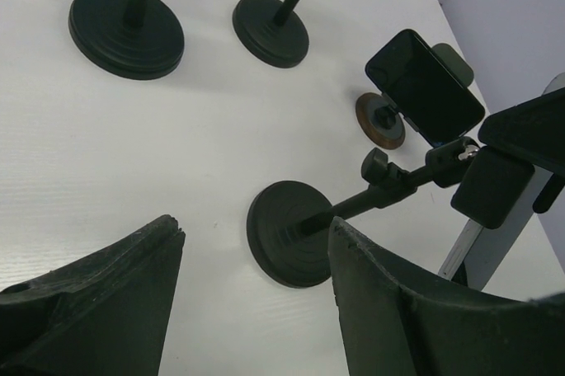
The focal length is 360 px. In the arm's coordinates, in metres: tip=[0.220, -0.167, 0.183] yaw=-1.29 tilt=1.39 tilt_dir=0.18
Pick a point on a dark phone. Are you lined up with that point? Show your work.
Dark phone: pixel (409, 74)
Going straight down, the gripper lands at: (155, 289)
Gap right in the image ~ 0.253 m
Gap up in the image ~ 0.271 m
Image right, in the arm's axes = (cos(yaw), sin(yaw)) = (cos(-1.29), sin(-1.29)) = (0.277, -0.961)
Image up, in the arm's axes = (-sin(yaw), cos(yaw)) = (0.961, 0.277)
Move = gap right * image right + gap up * image up = 0.253 * (0.277, -0.961) + 0.271 * (0.961, 0.277) = (0.331, -0.168) m
Goal = tip + move = (0.220, -0.167) + (0.331, -0.168) = (0.551, -0.335) m
Length of the move = sqrt(0.331**2 + (-0.168)**2) = 0.371 m
Lined up (within 0.02 m)? 0.371 >= 0.02, so no
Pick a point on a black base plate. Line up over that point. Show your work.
Black base plate: pixel (137, 54)
Going straight down, the gripper lands at: (155, 289)
Gap right in the image ~ -0.055 m
Gap up in the image ~ 0.217 m
Image right, in the arm's axes = (cos(yaw), sin(yaw)) = (cos(-1.29), sin(-1.29)) = (0.277, -0.961)
Image up, in the arm's axes = (-sin(yaw), cos(yaw)) = (0.961, 0.277)
Move = gap right * image right + gap up * image up = -0.055 * (0.277, -0.961) + 0.217 * (0.961, 0.277) = (0.193, 0.113) m
Goal = tip + move = (0.220, -0.167) + (0.193, 0.113) = (0.413, -0.054) m
Length of the move = sqrt(0.193**2 + 0.113**2) = 0.224 m
Lined up already (within 0.02 m)? 0.224 >= 0.02, so no
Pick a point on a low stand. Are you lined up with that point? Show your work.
Low stand: pixel (268, 25)
Going straight down, the gripper lands at: (155, 289)
Gap right in the image ~ 0.088 m
Gap up in the image ~ 0.334 m
Image right, in the arm's axes = (cos(yaw), sin(yaw)) = (cos(-1.29), sin(-1.29)) = (0.277, -0.961)
Image up, in the arm's axes = (-sin(yaw), cos(yaw)) = (0.961, 0.277)
Move = gap right * image right + gap up * image up = 0.088 * (0.277, -0.961) + 0.334 * (0.961, 0.277) = (0.345, 0.008) m
Goal = tip + move = (0.220, -0.167) + (0.345, 0.008) = (0.565, -0.159) m
Length of the move = sqrt(0.345**2 + 0.008**2) = 0.345 m
Lined up (within 0.02 m)? 0.345 >= 0.02, so no
